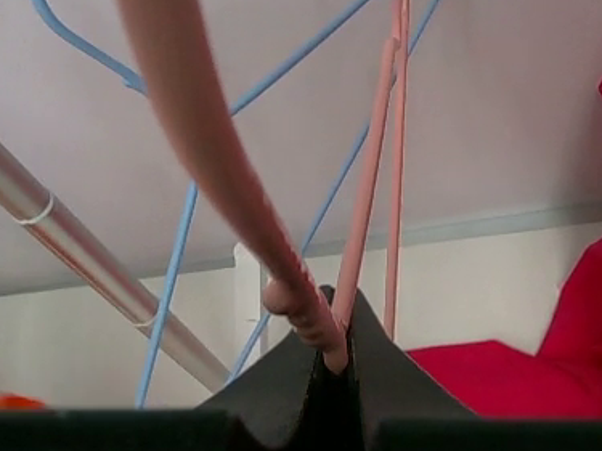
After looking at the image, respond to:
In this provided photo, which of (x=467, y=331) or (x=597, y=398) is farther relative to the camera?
(x=467, y=331)

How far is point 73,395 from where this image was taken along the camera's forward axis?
0.71 metres

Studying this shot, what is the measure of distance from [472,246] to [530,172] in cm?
10.3

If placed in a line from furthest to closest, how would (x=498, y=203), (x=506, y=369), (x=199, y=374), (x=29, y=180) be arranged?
(x=498, y=203), (x=506, y=369), (x=199, y=374), (x=29, y=180)

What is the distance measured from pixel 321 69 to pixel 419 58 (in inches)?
2.95

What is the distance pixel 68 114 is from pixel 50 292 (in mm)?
338

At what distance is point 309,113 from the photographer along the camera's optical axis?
524 millimetres

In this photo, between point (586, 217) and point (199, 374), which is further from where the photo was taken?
point (586, 217)

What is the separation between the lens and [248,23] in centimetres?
44.5

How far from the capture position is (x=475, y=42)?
0.45 meters

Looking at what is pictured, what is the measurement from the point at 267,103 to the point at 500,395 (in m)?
0.33

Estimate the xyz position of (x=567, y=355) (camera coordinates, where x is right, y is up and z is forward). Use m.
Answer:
(0.238, -0.116, 0.544)

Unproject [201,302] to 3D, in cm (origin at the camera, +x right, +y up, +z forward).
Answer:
(-11.1, -8.7, 71.9)

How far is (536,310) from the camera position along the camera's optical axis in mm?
592

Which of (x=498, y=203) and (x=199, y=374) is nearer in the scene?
(x=199, y=374)

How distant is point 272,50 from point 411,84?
0.371 feet

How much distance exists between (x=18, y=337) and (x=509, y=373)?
1.880ft

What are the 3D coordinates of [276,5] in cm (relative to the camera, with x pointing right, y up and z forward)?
(-1.6, 15.1, 43.1)

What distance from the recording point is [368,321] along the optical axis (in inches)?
4.72

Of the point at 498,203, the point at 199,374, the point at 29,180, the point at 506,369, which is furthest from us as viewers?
the point at 498,203

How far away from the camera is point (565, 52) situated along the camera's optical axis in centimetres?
45.5

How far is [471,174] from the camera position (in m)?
0.59

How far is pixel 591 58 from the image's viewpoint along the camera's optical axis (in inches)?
18.12
